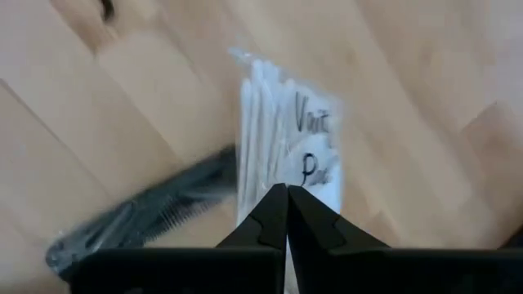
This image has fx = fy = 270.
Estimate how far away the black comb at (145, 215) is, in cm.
15.4
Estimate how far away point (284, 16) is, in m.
0.17
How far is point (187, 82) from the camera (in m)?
0.16
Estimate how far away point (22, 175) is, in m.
0.14
